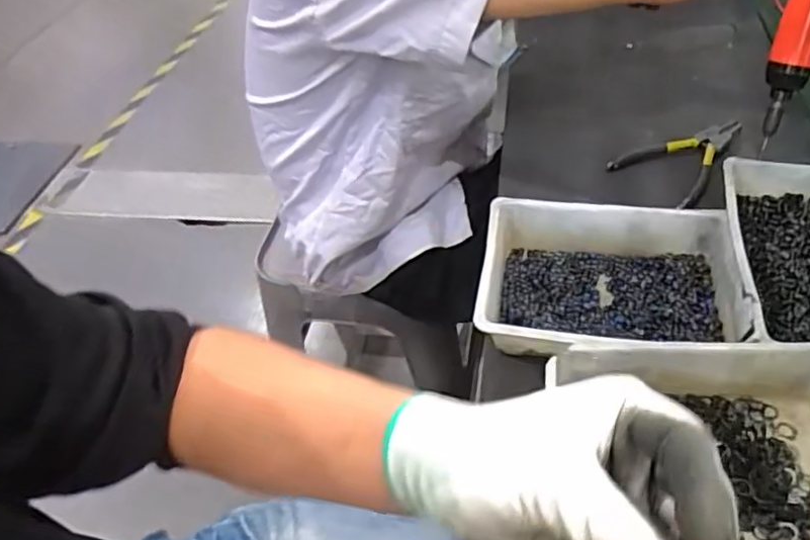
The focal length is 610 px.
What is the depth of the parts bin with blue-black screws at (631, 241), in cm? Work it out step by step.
Opposite edges: (479, 283), (753, 300)
Real span ≈ 22.1 cm
Apparent span = √((753 − 479)² + (300 − 283)²) = 275 px
Distance from the camera = focal length × real span / apparent span = 610 × 22.1 / 275 = 49.0 cm
